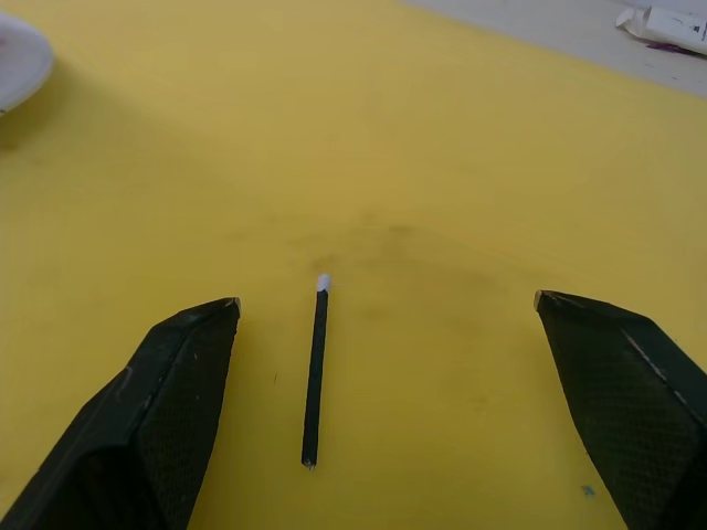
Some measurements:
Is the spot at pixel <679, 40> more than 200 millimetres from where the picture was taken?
Yes.
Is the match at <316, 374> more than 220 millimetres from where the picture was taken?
No.
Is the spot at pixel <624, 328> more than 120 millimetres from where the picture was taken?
No.
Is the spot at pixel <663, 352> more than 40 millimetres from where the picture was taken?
Yes.
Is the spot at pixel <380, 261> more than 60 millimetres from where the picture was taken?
Yes.
